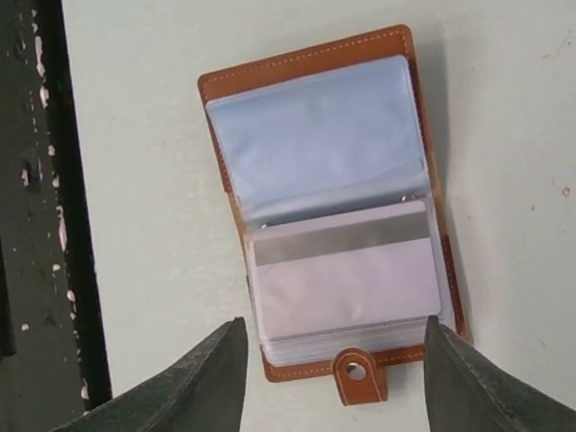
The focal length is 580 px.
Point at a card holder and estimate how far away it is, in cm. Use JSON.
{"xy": [312, 111], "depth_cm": 26.4}
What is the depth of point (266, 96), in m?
0.265
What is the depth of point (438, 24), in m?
0.282
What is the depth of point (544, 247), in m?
0.276
